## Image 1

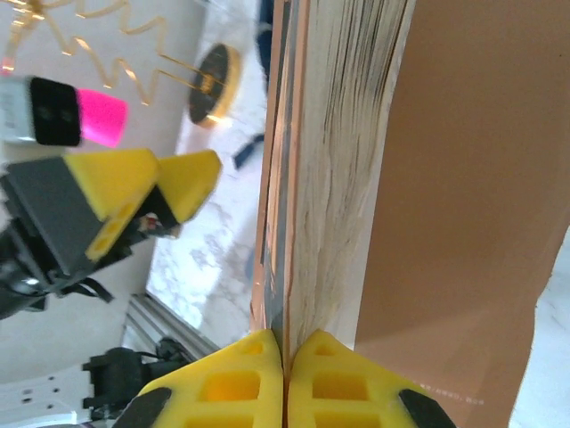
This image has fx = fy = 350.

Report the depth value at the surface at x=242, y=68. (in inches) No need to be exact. ~24 inches
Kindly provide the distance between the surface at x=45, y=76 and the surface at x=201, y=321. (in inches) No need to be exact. ~21 inches
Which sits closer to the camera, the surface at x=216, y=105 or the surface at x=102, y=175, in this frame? The surface at x=102, y=175
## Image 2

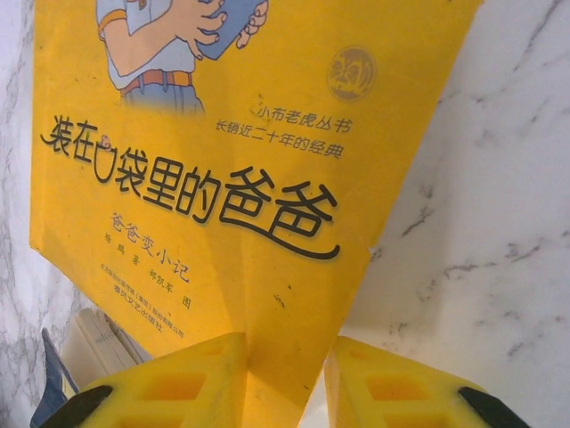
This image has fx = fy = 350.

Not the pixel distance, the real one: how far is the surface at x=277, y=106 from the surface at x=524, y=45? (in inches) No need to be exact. ~2 inches
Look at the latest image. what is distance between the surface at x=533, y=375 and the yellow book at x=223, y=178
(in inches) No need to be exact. ~3 inches
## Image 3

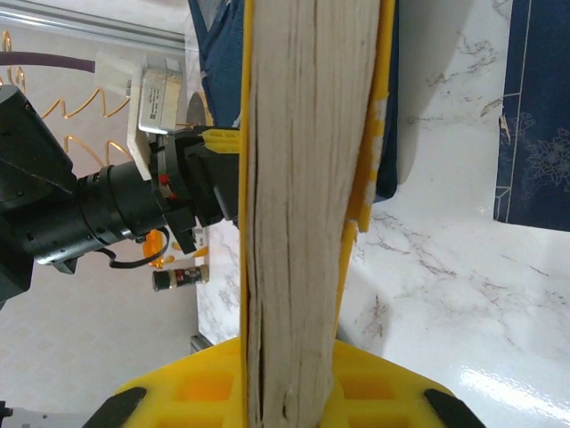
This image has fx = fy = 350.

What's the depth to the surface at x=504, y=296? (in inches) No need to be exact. ~8 inches
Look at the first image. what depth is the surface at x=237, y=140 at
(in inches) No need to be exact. ~23 inches
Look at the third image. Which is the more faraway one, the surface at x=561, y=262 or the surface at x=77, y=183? The surface at x=77, y=183
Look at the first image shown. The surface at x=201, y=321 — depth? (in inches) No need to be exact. ~22 inches
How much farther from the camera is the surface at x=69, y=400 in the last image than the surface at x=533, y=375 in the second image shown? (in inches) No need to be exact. 26 inches
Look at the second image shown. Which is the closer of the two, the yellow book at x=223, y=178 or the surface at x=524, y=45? The surface at x=524, y=45
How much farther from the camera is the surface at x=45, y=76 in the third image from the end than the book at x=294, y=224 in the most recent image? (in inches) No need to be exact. 24 inches
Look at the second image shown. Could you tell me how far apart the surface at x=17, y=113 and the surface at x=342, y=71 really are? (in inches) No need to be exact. ~7 inches
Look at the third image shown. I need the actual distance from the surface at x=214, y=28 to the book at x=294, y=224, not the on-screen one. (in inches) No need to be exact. ~20 inches
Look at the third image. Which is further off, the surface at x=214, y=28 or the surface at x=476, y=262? The surface at x=214, y=28
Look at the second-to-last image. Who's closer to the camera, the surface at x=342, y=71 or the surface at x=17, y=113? The surface at x=342, y=71
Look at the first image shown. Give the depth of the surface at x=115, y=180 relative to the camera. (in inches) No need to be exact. ~7 inches
